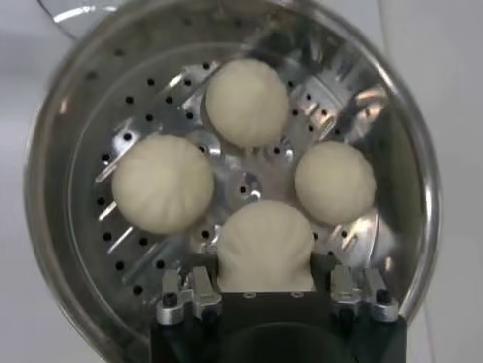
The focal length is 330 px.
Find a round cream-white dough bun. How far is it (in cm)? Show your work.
Location: (164, 174)
Endpoints: (128, 220), (198, 150)
Apparent size = √((198 - 128)² + (220 - 150)²) = 99 px
Physical size ≈ 7.2 cm
Distance = focal length · physical size / apparent size = 330 · 7.2 / 99 = 24.0 cm
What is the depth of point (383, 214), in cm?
30.0
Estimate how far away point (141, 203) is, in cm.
22.7
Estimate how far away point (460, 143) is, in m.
0.536
